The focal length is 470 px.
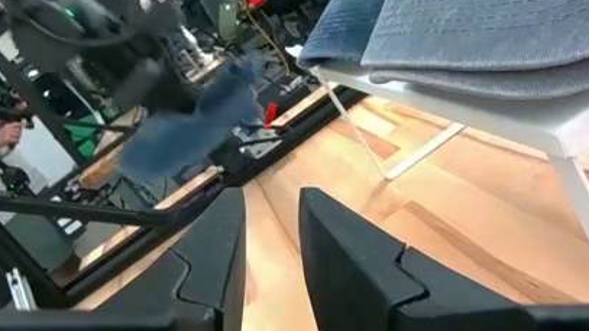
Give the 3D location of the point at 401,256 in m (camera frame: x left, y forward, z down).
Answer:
(-0.016, 0.075, 0.014)

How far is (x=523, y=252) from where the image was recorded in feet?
1.185

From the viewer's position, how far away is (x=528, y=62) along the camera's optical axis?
163 millimetres

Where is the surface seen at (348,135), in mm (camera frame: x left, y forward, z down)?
(-75, 691, -45)

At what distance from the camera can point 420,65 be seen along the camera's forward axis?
0.193m

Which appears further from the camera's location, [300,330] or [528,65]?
[300,330]

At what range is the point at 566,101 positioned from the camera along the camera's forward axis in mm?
192

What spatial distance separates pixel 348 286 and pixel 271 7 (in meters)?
4.579

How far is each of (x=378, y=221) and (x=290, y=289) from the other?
0.110 metres

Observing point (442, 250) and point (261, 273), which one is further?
point (261, 273)

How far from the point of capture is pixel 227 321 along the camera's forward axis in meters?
0.068

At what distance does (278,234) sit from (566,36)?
441 mm

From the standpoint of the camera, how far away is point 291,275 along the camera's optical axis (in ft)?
1.598

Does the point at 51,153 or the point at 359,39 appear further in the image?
the point at 51,153

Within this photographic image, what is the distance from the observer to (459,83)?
18.5cm

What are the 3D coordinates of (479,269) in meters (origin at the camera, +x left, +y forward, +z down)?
(-0.134, 0.369, 0.076)

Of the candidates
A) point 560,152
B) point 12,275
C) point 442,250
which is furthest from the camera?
point 12,275

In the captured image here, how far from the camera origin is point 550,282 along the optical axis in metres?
0.329

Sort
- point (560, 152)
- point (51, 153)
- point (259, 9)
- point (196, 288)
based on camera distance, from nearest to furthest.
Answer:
point (196, 288), point (560, 152), point (51, 153), point (259, 9)

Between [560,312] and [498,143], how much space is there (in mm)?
475

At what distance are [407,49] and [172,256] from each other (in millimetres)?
162

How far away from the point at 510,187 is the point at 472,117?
219 mm

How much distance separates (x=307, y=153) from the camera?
2.353ft
